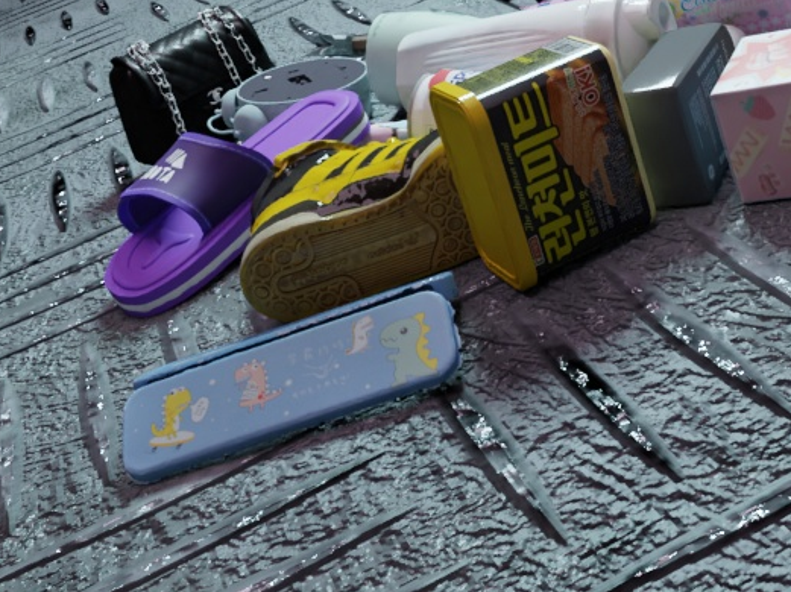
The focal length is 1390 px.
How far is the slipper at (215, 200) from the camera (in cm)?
110.0
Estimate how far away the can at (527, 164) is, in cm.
87.2
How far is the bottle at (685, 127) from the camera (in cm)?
94.9
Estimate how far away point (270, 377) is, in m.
0.81
